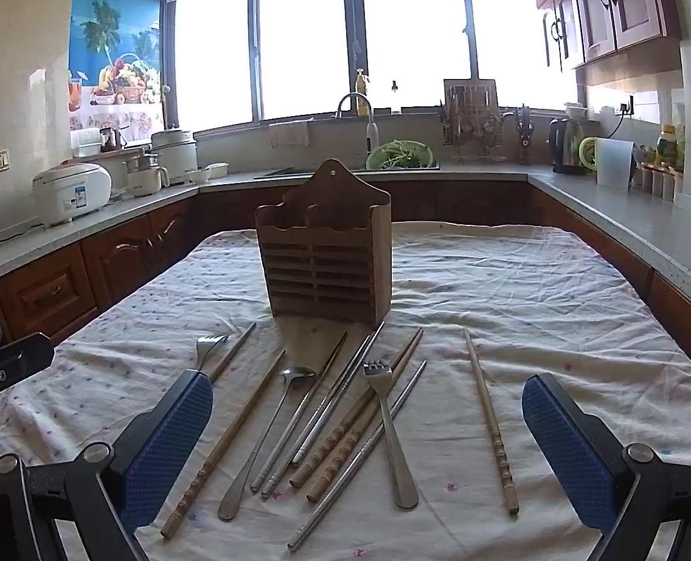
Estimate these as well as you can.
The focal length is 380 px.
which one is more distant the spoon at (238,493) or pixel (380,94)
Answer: Pixel (380,94) lies farther out.
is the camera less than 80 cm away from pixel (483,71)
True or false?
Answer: false
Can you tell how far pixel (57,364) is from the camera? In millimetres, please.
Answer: It's about 366 mm away.
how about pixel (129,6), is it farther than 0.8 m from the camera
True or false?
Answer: true
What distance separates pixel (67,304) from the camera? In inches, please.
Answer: 37.4 in or so.
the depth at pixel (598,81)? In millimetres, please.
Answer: 1355 mm from the camera.
